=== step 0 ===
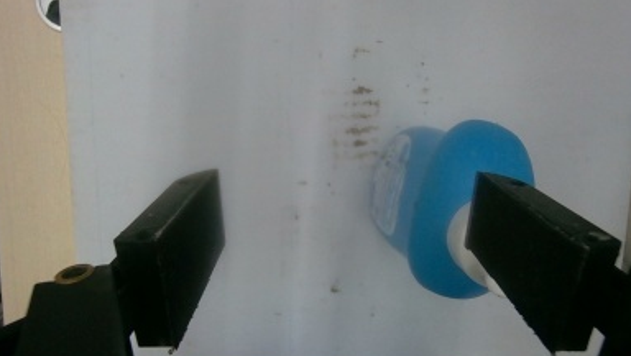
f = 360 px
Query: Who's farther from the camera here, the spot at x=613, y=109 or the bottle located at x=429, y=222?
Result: The spot at x=613, y=109.
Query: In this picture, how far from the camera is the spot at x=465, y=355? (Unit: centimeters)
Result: About 33.0 cm.
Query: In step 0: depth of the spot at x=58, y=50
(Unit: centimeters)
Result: About 33.5 cm.
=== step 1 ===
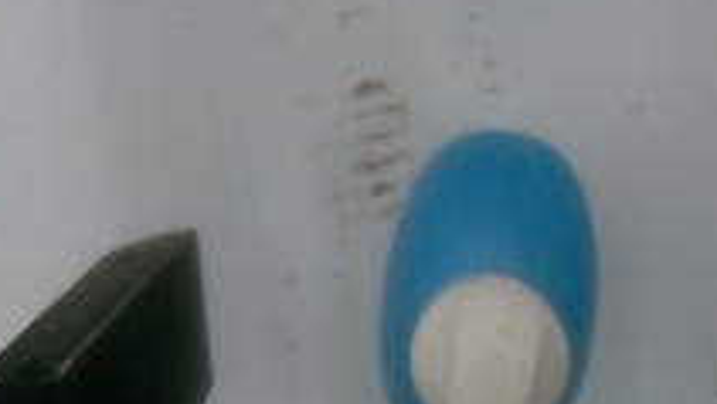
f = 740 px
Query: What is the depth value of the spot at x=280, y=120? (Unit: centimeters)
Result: About 34.3 cm.
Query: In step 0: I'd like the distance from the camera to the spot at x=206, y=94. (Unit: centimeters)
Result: About 31.3 cm.
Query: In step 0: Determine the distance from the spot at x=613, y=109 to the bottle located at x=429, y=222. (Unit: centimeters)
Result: About 26.8 cm.
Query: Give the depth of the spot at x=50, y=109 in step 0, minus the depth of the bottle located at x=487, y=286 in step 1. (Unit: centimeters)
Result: 18.9 cm.
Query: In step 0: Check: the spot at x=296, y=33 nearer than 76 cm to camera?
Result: Yes.
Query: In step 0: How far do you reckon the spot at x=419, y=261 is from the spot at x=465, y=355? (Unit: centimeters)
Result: About 23.4 cm.
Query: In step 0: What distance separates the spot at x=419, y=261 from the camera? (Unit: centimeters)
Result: About 15.8 cm.
